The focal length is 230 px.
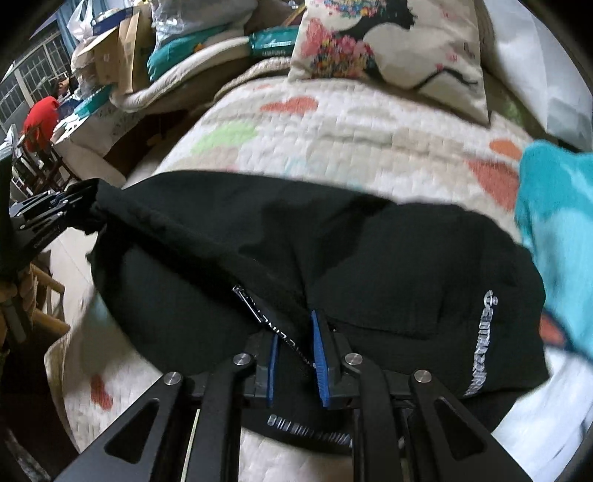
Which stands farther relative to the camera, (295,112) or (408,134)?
(295,112)

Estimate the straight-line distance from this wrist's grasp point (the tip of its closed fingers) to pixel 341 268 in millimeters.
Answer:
41

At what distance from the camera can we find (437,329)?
104 mm

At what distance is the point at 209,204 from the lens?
0.193 metres

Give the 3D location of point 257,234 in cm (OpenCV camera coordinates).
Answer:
(-2.4, -1.4, 15.5)

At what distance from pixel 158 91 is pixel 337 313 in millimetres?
713

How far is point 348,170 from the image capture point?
0.233m

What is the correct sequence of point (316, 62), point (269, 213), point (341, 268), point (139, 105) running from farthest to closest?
1. point (139, 105)
2. point (316, 62)
3. point (269, 213)
4. point (341, 268)

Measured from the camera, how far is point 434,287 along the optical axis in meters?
0.113

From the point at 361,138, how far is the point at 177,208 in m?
0.225

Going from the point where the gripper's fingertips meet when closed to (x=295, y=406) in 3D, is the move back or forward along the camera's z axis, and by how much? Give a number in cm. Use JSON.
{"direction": "back", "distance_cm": 3.0}

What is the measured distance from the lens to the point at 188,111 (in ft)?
3.770

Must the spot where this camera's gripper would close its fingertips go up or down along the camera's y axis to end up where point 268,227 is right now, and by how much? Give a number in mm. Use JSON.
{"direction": "up", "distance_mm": 56}

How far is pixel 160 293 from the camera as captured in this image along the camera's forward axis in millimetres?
150

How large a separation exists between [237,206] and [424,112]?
31.4 cm

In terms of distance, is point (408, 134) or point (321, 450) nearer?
point (321, 450)

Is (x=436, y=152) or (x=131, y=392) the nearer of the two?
(x=131, y=392)

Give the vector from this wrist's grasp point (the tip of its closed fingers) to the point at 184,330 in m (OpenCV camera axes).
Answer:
(-0.074, 0.014, 0.004)

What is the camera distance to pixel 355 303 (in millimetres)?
121

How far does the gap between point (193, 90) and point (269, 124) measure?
35.3 cm

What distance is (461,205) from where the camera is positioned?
0.188m

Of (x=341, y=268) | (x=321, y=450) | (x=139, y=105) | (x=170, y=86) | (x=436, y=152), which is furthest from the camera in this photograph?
(x=139, y=105)

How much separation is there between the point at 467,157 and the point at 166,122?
1.364 m

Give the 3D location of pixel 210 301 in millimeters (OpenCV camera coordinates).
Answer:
(-54, 30, 141)

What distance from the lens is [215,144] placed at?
0.953 ft

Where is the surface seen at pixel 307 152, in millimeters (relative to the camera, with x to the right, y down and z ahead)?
(17, -122, 255)

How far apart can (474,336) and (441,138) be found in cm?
25.0
